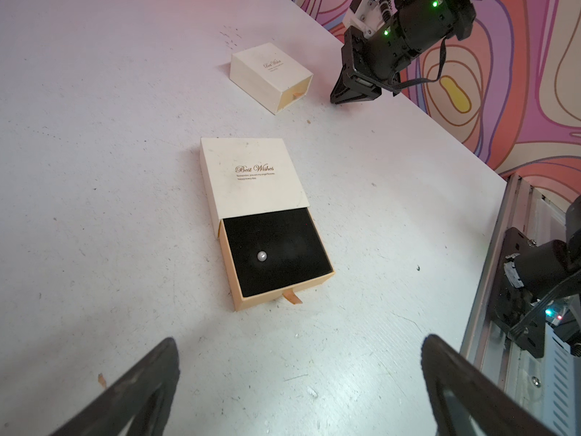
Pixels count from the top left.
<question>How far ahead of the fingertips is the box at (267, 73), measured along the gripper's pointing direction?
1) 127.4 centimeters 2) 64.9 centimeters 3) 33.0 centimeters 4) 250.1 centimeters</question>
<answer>3)</answer>
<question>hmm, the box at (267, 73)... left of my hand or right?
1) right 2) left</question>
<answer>2)</answer>
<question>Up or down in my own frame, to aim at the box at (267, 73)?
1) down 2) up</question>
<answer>2)</answer>
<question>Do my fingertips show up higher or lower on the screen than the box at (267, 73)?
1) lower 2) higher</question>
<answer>1)</answer>
